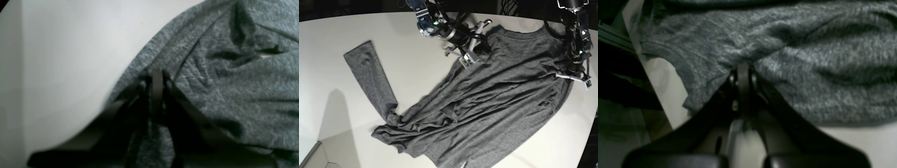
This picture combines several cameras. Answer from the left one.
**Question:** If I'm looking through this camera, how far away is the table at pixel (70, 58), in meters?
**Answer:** Roughly 0.114 meters

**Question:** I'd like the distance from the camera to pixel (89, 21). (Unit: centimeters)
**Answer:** Roughly 12.2 centimeters

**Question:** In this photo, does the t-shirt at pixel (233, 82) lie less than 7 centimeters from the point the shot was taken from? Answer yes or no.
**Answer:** No

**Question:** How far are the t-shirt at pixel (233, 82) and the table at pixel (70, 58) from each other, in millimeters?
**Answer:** Roughly 154 millimeters

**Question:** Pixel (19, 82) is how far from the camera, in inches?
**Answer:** Roughly 4.2 inches

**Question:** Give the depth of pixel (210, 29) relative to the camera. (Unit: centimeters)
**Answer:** Roughly 12.8 centimeters

